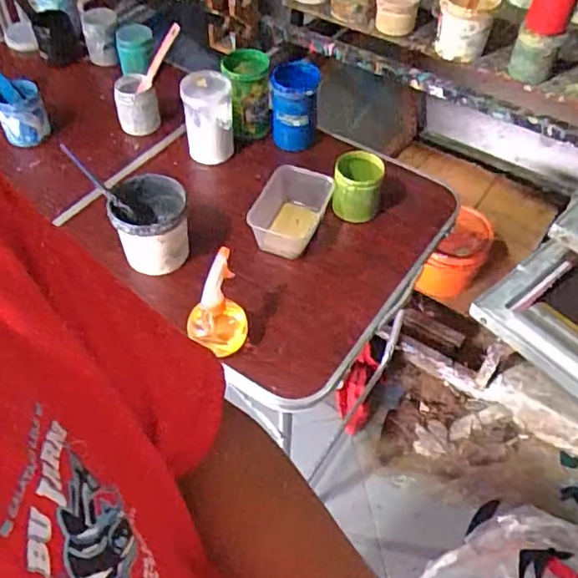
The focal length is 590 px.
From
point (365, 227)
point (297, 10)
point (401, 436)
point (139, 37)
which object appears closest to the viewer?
point (365, 227)

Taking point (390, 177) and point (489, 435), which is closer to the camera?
point (390, 177)

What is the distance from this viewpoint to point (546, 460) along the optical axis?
4.968 ft

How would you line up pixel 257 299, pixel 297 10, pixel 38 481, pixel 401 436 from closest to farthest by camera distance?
pixel 38 481
pixel 257 299
pixel 297 10
pixel 401 436

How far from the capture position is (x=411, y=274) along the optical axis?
3.456 ft

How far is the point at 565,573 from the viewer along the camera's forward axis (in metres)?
1.056

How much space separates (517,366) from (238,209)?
828 mm

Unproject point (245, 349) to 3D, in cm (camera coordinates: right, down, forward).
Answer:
(-6.8, 9.6, 93.9)

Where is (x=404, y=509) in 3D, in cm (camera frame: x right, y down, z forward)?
(28.6, 54.5, 146.9)

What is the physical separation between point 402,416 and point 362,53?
93.3 cm

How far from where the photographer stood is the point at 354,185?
104.3 cm

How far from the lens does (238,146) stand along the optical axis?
1.254 metres

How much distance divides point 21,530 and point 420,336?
1464 mm

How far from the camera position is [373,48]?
1.430 m

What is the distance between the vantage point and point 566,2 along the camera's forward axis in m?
1.098

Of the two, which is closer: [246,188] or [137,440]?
[137,440]

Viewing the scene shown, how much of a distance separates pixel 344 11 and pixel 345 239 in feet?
1.914

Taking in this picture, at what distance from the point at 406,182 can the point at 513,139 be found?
3.198 ft

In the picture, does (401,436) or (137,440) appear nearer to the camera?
(137,440)

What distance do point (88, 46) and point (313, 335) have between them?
2.999 ft

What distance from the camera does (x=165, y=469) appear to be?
33.3 centimetres

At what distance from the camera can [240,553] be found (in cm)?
35.7

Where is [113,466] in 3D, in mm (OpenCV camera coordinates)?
(-89, 90, 302)
